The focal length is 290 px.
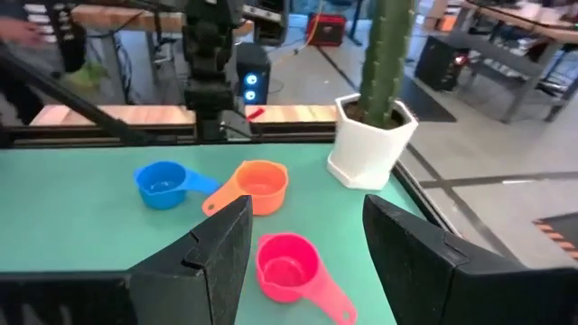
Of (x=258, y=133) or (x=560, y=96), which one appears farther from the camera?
(x=560, y=96)

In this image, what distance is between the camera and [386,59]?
1.412ft

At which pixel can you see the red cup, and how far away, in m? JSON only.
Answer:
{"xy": [288, 264], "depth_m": 0.404}

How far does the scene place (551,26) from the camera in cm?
226.5

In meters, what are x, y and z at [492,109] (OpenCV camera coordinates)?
(1.990, -0.519, 2.845)

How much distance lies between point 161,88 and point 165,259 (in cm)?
236.8

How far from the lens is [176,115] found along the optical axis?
67.5cm

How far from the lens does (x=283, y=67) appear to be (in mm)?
3035

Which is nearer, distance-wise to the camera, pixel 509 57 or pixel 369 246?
pixel 369 246

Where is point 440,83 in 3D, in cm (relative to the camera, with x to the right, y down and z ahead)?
(158.3, -82.7, 304.9)

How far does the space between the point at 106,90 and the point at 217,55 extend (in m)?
1.758

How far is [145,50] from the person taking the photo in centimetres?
251.8

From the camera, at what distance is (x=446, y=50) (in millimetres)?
2927

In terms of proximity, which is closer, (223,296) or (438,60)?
(223,296)

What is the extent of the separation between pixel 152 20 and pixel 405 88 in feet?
7.991

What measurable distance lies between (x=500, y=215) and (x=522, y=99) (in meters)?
1.398

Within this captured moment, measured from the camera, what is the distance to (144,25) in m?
1.486

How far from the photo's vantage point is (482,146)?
7.626 feet
